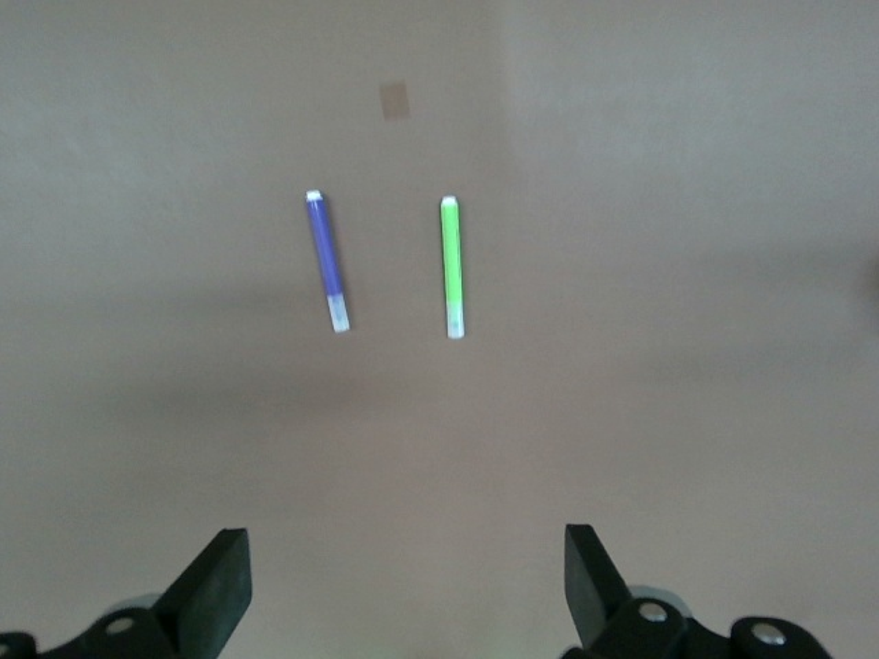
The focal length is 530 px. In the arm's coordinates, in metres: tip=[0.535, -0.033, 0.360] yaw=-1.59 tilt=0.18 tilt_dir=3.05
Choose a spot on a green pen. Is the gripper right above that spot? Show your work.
Green pen: at (449, 220)
Going straight down, the gripper lands at: (437, 299)
Gap right in the picture ~ 0.014 m
Gap up in the picture ~ 0.076 m
Picture right, in the arm's axes = (cos(yaw), sin(yaw)) = (cos(-1.59), sin(-1.59)) = (-0.019, -1.000)
Picture up, in the arm's axes = (-sin(yaw), cos(yaw)) = (1.000, -0.019)
Move = gap right * picture right + gap up * picture up = 0.014 * (-0.019, -1.000) + 0.076 * (1.000, -0.019) = (0.076, -0.015) m
Goal = tip + move = (0.535, -0.033) + (0.076, -0.015) = (0.611, -0.048) m
Distance to move = sqrt(0.076**2 + (-0.015)**2) = 0.077 m
Lined up (within 0.02 m)? 0.077 >= 0.02, so no
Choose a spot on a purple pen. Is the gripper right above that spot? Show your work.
Purple pen: at (316, 205)
Going straight down, the gripper lands at: (437, 299)
Gap right in the picture ~ -0.108 m
Gap up in the picture ~ 0.093 m
Picture right, in the arm's axes = (cos(yaw), sin(yaw)) = (cos(-1.59), sin(-1.59)) = (-0.019, -1.000)
Picture up, in the arm's axes = (-sin(yaw), cos(yaw)) = (1.000, -0.019)
Move = gap right * picture right + gap up * picture up = -0.108 * (-0.019, -1.000) + 0.093 * (1.000, -0.019) = (0.095, 0.106) m
Goal = tip + move = (0.535, -0.033) + (0.095, 0.106) = (0.630, 0.073) m
Distance to move = sqrt(0.095**2 + 0.106**2) = 0.142 m
Lined up (within 0.02 m)? 0.142 >= 0.02, so no
